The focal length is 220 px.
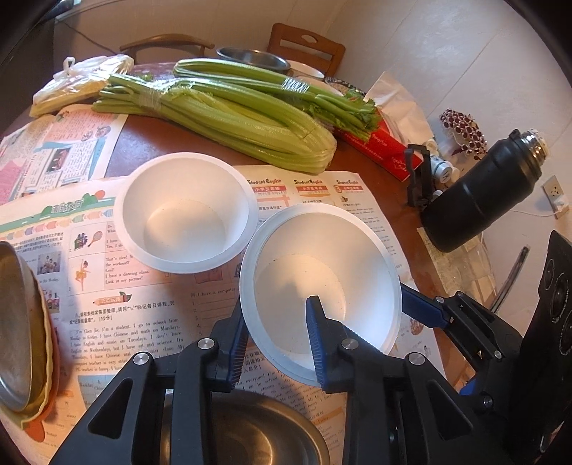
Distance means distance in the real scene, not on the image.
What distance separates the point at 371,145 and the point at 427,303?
1.073 ft

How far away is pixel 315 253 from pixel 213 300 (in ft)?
0.296

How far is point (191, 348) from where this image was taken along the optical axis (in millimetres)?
73

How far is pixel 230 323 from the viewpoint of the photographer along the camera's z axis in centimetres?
9.1

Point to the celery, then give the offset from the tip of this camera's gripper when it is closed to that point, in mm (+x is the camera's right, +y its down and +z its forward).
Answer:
(232, 114), offset (-59, -191, 98)

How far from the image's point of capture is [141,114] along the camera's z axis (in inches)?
9.33

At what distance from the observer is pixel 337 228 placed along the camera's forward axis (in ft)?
0.492

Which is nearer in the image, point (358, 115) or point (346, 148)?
point (358, 115)

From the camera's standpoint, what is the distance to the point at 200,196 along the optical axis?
196mm

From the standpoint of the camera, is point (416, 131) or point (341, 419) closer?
point (341, 419)

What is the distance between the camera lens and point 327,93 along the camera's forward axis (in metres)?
0.265

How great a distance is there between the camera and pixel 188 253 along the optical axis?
18.0 centimetres

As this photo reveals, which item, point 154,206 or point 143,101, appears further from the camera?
point 143,101

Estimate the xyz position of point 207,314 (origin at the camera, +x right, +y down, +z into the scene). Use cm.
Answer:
(-5.9, 5.5, 16.2)

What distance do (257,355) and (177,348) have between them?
63 millimetres

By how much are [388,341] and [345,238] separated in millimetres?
77

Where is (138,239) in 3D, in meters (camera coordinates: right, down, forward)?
(-0.114, -0.004, 0.149)

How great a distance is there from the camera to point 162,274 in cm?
16.2
